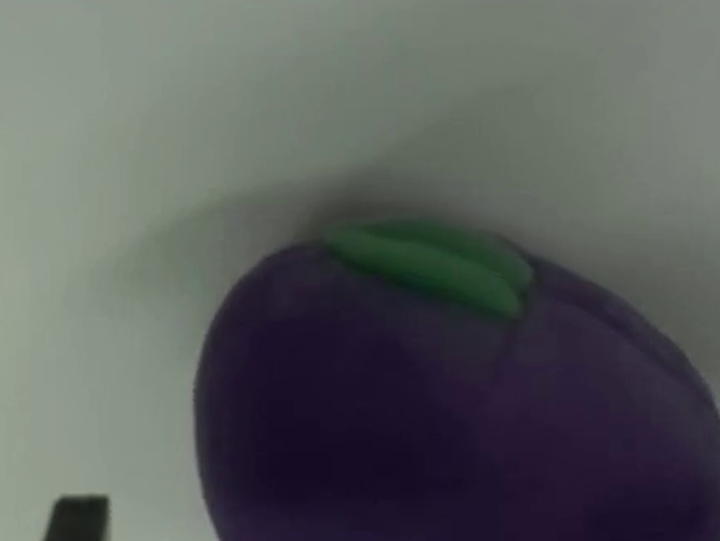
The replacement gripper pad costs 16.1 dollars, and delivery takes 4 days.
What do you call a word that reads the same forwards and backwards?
A palindrome
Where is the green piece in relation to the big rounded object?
On its top edge
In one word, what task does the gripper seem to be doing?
Grasping
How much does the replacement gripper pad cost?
The replacement gripper pad costs 16.1 dollars.
In three-dimensional space, how far apart are the toy at (468, 484) and point (679, 43), in mm? Number only.
83
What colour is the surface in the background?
The background surface is a pale greenish grey.
Depth of the toy at (468, 484) from the viewer, in mm? Number only.
159
